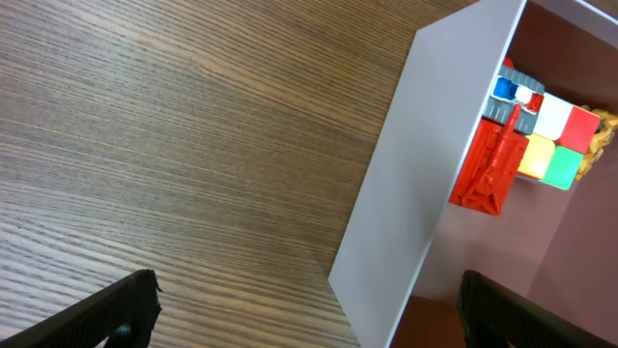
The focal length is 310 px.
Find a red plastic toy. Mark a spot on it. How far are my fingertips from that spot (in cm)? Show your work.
Where the fingertips would meet: pixel (306, 286), depth ~ 9.5 cm
Red plastic toy: pixel (496, 151), depth ~ 16.3 cm
Ahead = object depth - fingertip depth = 16.3 - 9.5 = 6.8 cm
Right of the fingertips ~ 9.9 cm
Down from the fingertips ~ -4.6 cm
Distance = sqrt(ahead**2 + right**2 + down**2) = sqrt(6.8**2 + 9.9**2 + (-4.6)**2) = 12.9 cm
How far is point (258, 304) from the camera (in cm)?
23.3
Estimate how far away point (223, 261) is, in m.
0.222
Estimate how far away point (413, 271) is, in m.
0.143
